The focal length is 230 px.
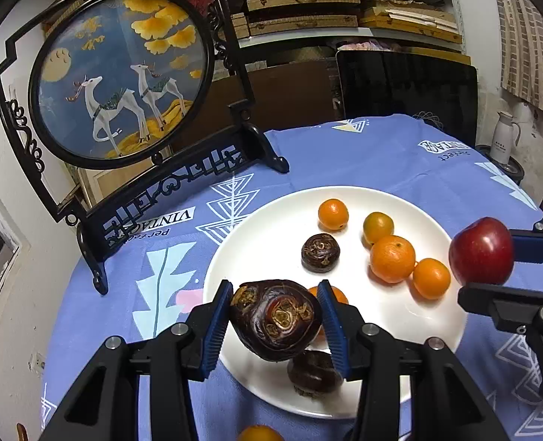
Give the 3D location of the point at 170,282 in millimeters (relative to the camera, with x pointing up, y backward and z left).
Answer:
(-78, -264, 129)

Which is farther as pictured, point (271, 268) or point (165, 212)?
point (165, 212)

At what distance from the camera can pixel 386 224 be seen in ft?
0.708

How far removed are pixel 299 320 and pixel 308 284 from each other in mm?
128

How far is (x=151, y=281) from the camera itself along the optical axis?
27.1 centimetres

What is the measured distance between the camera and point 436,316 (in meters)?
0.155

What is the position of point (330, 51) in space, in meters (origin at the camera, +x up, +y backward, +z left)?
(0.871, -0.913, -0.300)

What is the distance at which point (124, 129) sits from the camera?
27.4cm

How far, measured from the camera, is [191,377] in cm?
6.1

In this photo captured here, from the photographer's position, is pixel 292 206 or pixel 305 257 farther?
pixel 292 206

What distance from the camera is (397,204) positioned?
0.803 feet

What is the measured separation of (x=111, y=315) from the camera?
9.42 inches

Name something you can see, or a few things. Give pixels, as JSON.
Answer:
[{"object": "water chestnut", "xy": [275, 320]}]

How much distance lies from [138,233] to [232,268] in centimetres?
23.5

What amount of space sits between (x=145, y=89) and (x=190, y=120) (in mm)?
95

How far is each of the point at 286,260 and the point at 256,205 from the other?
0.128 metres

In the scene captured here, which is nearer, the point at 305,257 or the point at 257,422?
the point at 257,422

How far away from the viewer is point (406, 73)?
2.663 feet
